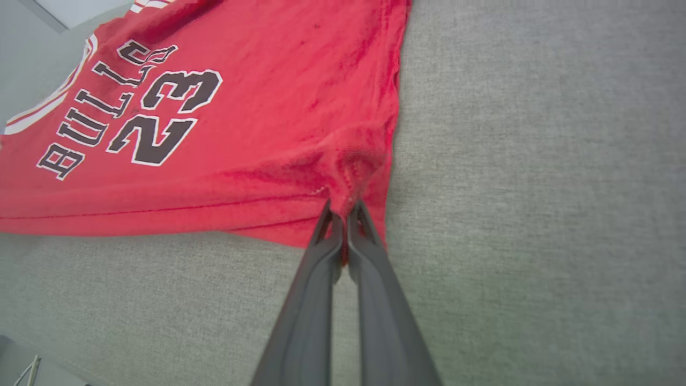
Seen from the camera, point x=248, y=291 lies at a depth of 14.6 cm.
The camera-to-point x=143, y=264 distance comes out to 17.2 cm.
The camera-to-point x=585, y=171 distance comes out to 12.2 cm.
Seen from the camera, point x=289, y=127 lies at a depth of 17.0 cm.
